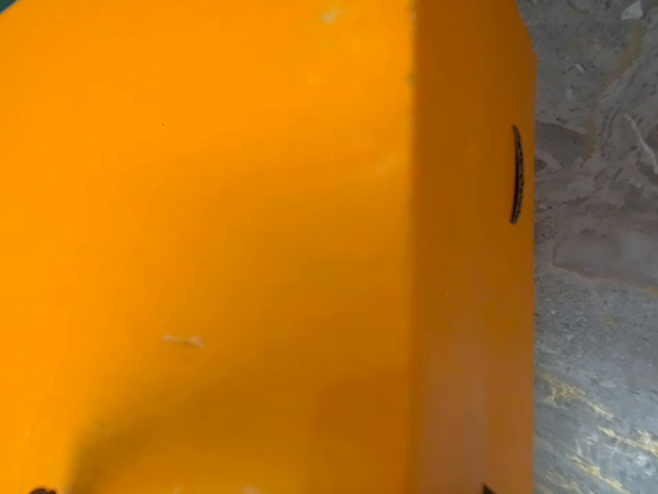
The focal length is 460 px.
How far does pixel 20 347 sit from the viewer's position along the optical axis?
108 mm

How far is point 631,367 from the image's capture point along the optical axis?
0.654 ft

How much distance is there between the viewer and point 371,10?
65mm

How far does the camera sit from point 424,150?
0.212 feet

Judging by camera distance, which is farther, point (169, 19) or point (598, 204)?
point (598, 204)

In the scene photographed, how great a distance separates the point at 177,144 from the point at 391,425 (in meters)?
0.056

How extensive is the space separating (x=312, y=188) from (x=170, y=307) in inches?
1.33

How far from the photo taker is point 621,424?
0.202m

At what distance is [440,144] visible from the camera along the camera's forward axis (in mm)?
69

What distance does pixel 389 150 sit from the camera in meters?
0.063

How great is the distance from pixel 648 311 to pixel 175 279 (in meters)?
0.187

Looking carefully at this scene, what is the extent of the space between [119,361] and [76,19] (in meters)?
0.074

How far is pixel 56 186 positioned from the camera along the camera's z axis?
0.334 ft

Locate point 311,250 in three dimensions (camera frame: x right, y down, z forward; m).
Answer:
(-0.003, 0.000, 0.068)

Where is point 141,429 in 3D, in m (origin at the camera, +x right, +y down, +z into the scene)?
(-0.035, 0.032, 0.082)

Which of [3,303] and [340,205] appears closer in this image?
[340,205]

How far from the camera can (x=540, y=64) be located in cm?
20.4

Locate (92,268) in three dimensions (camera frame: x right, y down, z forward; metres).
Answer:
(-0.050, 0.004, 0.092)

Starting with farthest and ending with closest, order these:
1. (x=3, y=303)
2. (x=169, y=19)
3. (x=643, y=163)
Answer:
1. (x=643, y=163)
2. (x=3, y=303)
3. (x=169, y=19)

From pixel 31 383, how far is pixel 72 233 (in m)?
0.038

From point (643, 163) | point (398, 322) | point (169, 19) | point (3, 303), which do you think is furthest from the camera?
point (643, 163)

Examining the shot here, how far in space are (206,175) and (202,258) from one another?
0.013 metres

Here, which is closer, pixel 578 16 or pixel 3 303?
pixel 3 303
